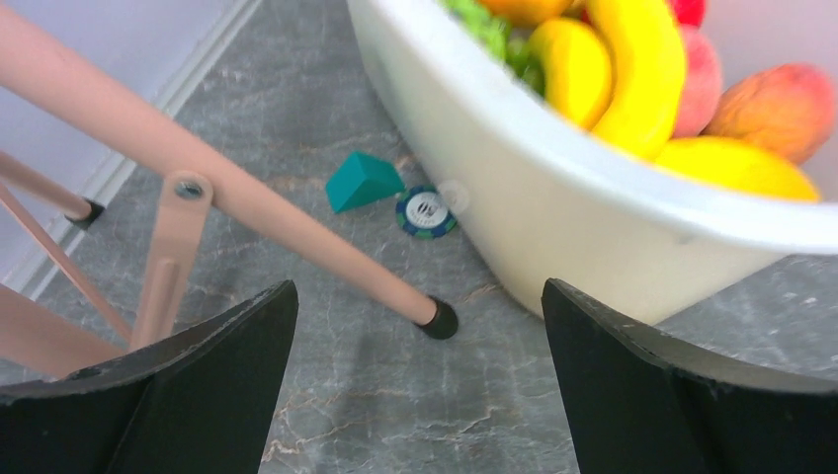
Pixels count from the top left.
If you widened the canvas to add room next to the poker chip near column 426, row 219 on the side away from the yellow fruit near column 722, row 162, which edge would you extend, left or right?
left

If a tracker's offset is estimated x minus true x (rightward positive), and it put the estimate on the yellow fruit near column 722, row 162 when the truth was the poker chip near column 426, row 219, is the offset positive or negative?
positive

